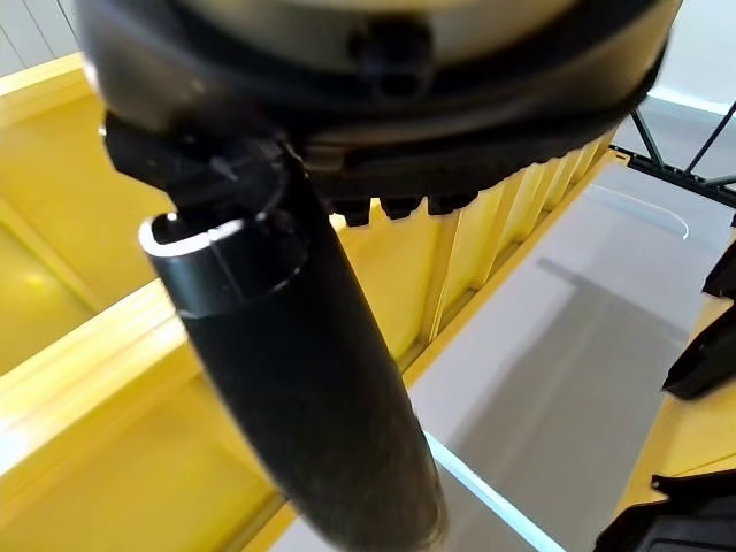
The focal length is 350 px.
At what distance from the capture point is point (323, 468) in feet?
0.225

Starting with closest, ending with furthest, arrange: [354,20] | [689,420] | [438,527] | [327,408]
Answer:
1. [354,20]
2. [327,408]
3. [438,527]
4. [689,420]

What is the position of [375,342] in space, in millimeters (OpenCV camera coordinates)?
(2, 11, 70)

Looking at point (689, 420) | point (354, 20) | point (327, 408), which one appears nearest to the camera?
point (354, 20)

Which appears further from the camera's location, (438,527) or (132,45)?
(438,527)

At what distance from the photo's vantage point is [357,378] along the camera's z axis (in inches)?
2.59

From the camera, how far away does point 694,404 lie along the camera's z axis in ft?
1.521

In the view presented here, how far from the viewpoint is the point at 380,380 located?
0.069 metres

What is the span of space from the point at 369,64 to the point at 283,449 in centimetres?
6.6

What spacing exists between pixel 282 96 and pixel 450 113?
0.025 metres

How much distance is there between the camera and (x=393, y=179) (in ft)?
0.223

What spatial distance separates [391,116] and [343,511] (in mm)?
77

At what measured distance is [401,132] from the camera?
5.5cm

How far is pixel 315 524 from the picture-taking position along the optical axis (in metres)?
0.075

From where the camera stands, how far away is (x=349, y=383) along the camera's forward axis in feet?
0.213

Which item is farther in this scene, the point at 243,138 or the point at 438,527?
the point at 438,527

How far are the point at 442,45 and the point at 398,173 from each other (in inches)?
0.91

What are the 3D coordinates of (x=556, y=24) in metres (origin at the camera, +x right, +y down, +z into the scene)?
(0.024, -0.033, 0.044)

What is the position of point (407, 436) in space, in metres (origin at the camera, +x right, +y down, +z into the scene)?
(0.009, 0.033, 0.076)

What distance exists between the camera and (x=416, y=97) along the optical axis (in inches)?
1.97

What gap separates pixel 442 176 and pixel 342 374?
4.2cm

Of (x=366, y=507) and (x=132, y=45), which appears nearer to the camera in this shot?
(x=132, y=45)
